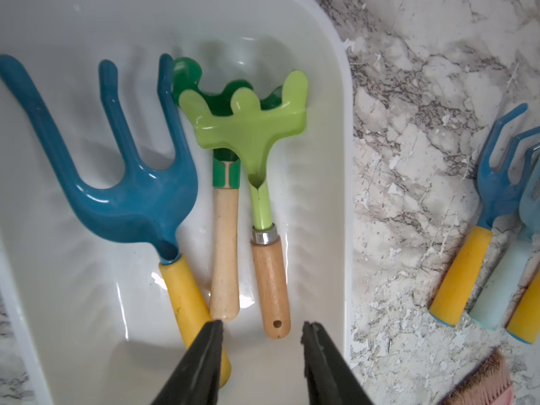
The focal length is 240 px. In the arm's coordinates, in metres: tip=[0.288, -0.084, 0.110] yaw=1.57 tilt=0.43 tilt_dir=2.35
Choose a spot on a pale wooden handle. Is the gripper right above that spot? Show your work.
Pale wooden handle: at (225, 253)
Where the gripper would land: (225, 252)
Gap right in the image ≈ 0.000 m
Gap up in the image ≈ -0.001 m
Image right, in the arm's axes = (cos(yaw), sin(yaw)) = (cos(1.57), sin(1.57)) = (0.001, 1.000)
Image up, in the arm's axes = (-sin(yaw), cos(yaw)) = (-1.000, 0.001)
Move = gap right * image right + gap up * image up = 0.000 * (0.001, 1.000) + (-0.001) * (-1.000, 0.001) = (0.001, 0.000) m
New position = tip + move = (0.288, -0.084) + (0.001, 0.000) = (0.289, -0.084) m
Length of the move = sqrt(0.001^2 + 0.000^2) = 0.001 m
Lined up (within 0.02 m)? 0.001 < 0.02, so yes
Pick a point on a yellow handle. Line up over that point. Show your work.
Yellow handle: at (189, 298)
Where the gripper would land: (225, 252)
Gap right in the image ≈ -0.026 m
Gap up in the image ≈ -0.025 m
Image right, in the arm's axes = (cos(yaw), sin(yaw)) = (cos(1.57), sin(1.57)) = (0.001, 1.000)
Image up, in the arm's axes = (-sin(yaw), cos(yaw)) = (-1.000, 0.001)
Move = gap right * image right + gap up * image up = -0.026 * (0.001, 1.000) + (-0.025) * (-1.000, 0.001) = (0.025, -0.026) m
New position = tip + move = (0.288, -0.084) + (0.025, -0.026) = (0.313, -0.110) m
Length of the move = sqrt(0.025^2 + (-0.026)^2) = 0.036 m
Lined up already (within 0.02 m)? 0.036 >= 0.02, so no
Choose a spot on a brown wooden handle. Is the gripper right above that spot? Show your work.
Brown wooden handle: at (270, 276)
Where the gripper would land: (225, 252)
Gap right in the image ≈ 0.031 m
Gap up in the image ≈ -0.019 m
Image right, in the arm's axes = (cos(yaw), sin(yaw)) = (cos(1.57), sin(1.57)) = (0.001, 1.000)
Image up, in the arm's axes = (-sin(yaw), cos(yaw)) = (-1.000, 0.001)
Move = gap right * image right + gap up * image up = 0.031 * (0.001, 1.000) + (-0.019) * (-1.000, 0.001) = (0.019, 0.031) m
New position = tip + move = (0.288, -0.084) + (0.019, 0.031) = (0.307, -0.053) m
Length of the move = sqrt(0.019^2 + 0.031^2) = 0.036 m
Lined up (within 0.02 m)? 0.036 >= 0.02, so no
